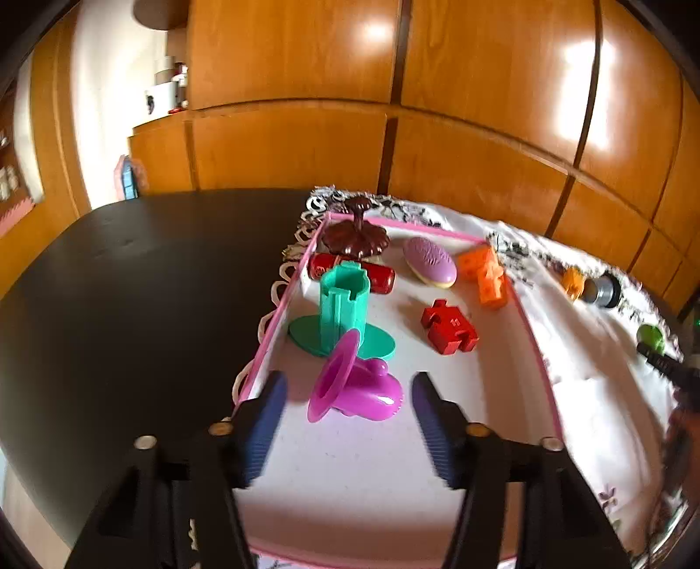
- Next, the distance between the red puzzle-shaped block at x=448, y=326 and the red cylinder at x=380, y=278. Measure in millimeters. Use a full sentence.
- The direct distance between the red puzzle-shaped block at x=448, y=326 and the red cylinder at x=380, y=278 works out to 68mm.
- What distance is there between the surface at x=311, y=303 and the dark brown flower-shaped stand at x=357, y=236 (millimeters)? Use a full sentence.
- The estimated distance from the dark brown flower-shaped stand at x=357, y=236 to the surface at x=311, y=303 is 75mm.
- Are the camera and the dark table at x=131, y=307 more than 100mm apart? Answer yes or no.
- yes
- Determine the distance from the surface at x=227, y=426 to the dark table at x=131, y=307. Measure in millimeters. Use a full sentence.
- The Euclidean distance from the surface at x=227, y=426 to the dark table at x=131, y=307 measures 226mm.
- Depth of the dark brown flower-shaped stand at x=357, y=236 from the viewer (millimeters)? Use a full sentence.
- In this image, the depth of the dark brown flower-shaped stand at x=357, y=236 is roughly 240mm.
